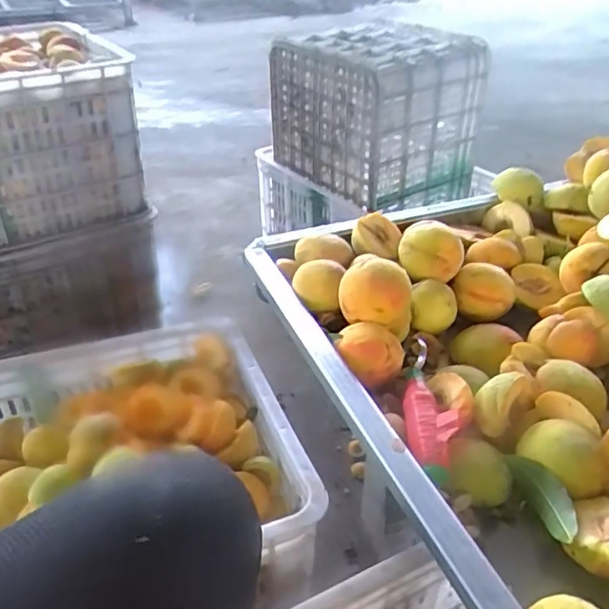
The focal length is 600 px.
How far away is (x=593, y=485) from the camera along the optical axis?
0.413 meters

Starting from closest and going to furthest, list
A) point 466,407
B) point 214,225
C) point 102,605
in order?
point 102,605, point 466,407, point 214,225

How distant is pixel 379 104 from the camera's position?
1046mm

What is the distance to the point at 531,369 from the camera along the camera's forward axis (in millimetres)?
507

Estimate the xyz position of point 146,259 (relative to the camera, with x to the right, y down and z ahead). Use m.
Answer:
(-0.294, -0.083, 1.113)

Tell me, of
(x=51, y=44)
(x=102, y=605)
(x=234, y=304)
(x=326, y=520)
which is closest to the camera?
(x=102, y=605)

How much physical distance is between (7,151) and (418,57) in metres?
0.741

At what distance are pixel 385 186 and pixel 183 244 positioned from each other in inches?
27.57

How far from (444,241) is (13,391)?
571 millimetres

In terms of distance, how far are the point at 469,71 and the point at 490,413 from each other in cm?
92.3

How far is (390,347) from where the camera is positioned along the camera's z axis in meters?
0.505

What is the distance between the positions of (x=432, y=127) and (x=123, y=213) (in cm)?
61.6

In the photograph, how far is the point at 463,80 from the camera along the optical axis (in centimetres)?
117.6

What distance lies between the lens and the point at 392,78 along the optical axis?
107.2 cm

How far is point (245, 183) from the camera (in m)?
2.006

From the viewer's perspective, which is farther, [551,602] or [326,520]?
[326,520]

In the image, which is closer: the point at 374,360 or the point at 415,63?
the point at 374,360

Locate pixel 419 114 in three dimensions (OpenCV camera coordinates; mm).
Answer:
(218, -360, 1137)

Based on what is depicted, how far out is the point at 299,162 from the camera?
133.0 cm

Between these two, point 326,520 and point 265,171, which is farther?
point 265,171

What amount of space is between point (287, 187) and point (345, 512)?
0.742m

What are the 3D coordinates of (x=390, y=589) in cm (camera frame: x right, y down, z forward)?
(7.6, 25.3, 53.2)

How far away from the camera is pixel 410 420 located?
0.446 metres
